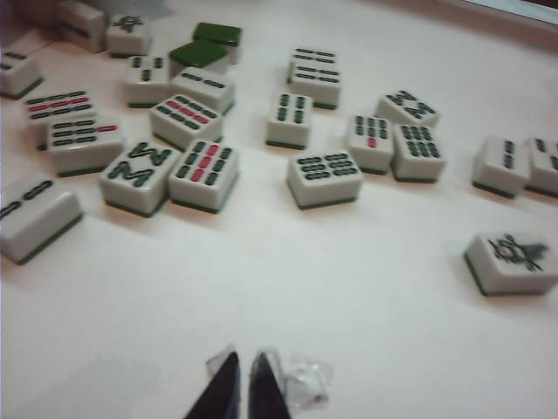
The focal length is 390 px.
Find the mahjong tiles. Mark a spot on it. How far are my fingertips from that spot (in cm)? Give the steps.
Where the fingertips would meet: pixel (247, 369), depth ≈ 9.5 cm
Mahjong tiles: pixel (324, 178), depth ≈ 25.5 cm
Forward = object depth - fingertip depth = 25.5 - 9.5 = 16.0 cm
Right of the fingertips ≈ 3.4 cm
Down from the fingertips ≈ -5.9 cm
Straight-line distance = √(forward² + right² + down²) = √(16.0² + 3.4² + (-5.9)²) = 17.4 cm
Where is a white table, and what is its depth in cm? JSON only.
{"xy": [350, 288], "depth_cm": 22.5}
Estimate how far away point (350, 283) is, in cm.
22.8
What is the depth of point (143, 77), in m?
0.312
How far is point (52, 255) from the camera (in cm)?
21.8
